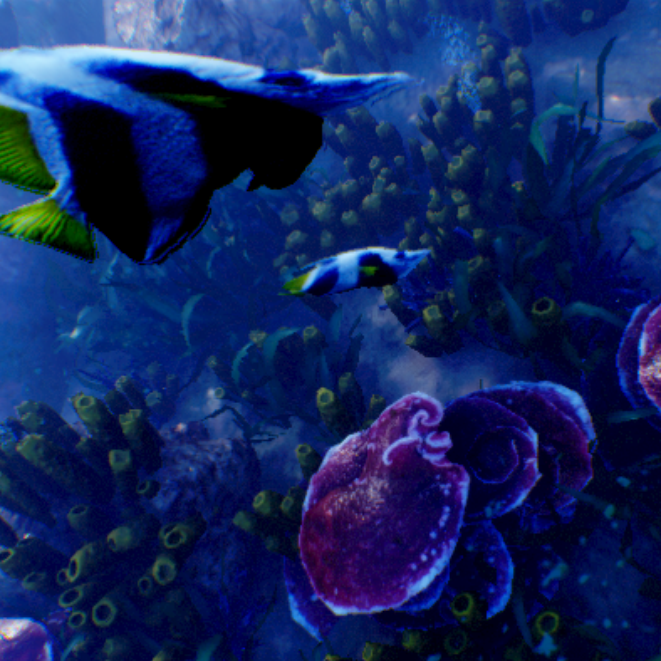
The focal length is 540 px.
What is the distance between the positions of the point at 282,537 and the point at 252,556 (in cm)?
45

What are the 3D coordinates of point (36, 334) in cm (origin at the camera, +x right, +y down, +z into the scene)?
(-334, 9, 658)

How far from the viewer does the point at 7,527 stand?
3824mm

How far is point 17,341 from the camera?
646 cm

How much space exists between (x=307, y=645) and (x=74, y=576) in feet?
4.86

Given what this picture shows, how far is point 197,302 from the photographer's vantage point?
17.5ft

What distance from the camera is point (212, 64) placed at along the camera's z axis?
1.65 ft

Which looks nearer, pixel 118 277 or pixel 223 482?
pixel 223 482

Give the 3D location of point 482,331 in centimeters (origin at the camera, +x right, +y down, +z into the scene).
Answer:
(119, 2, 408)

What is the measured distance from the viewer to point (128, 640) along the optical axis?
3345 mm

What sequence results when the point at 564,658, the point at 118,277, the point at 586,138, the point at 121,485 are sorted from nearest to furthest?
the point at 564,658 < the point at 121,485 < the point at 586,138 < the point at 118,277

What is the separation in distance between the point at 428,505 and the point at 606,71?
4.18m

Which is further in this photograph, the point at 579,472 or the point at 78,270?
the point at 78,270

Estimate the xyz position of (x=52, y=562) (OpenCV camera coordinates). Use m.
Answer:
(-1.85, 1.58, 3.68)

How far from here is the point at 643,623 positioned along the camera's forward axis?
2455 millimetres

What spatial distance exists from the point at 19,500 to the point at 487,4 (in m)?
5.90

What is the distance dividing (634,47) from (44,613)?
258 inches

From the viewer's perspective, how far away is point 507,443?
107 inches

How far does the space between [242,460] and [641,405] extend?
2709mm

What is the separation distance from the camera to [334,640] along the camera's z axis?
3.10m

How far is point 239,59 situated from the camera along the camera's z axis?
20.7 feet

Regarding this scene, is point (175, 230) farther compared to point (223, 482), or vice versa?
point (223, 482)

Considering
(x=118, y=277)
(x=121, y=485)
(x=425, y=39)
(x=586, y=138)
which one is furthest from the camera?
(x=425, y=39)
